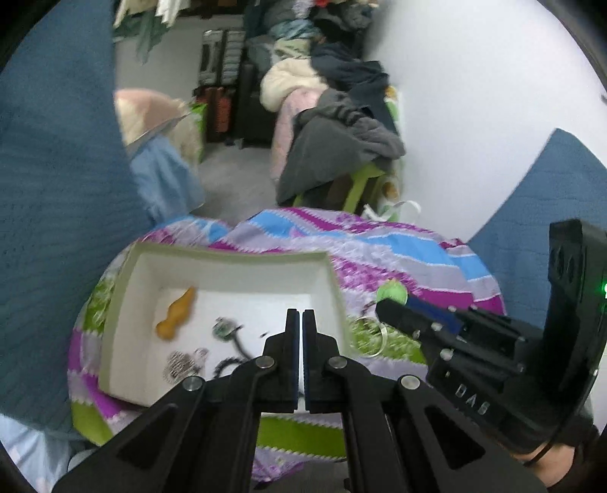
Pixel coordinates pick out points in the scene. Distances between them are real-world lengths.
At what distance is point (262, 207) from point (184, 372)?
0.976 meters

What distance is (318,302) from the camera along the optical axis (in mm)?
314

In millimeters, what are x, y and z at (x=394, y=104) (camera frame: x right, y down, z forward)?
(441, -688, 844)

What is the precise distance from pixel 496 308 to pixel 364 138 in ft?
2.018

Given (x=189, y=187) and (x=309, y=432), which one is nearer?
(x=309, y=432)

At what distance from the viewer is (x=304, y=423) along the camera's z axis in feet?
0.775

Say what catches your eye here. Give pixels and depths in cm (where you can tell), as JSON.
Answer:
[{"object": "metal ring", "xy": [370, 338]}, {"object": "green brooch", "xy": [224, 329], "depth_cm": 29.3}, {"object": "box", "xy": [228, 256], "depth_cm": 25.7}, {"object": "black hair tie", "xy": [228, 362]}]

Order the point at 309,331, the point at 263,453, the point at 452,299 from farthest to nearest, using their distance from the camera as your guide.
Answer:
the point at 452,299 → the point at 263,453 → the point at 309,331

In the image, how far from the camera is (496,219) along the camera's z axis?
42.4 cm

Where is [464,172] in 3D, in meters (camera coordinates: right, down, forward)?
(0.525, -0.260, 0.569)

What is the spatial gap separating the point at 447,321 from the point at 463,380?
0.181 ft

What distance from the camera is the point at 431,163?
718mm

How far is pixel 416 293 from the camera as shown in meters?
0.389

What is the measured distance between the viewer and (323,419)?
242 mm

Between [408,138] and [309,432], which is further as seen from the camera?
[408,138]

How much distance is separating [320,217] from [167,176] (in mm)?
368

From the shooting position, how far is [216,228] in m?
0.385

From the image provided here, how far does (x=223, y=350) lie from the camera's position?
0.280m
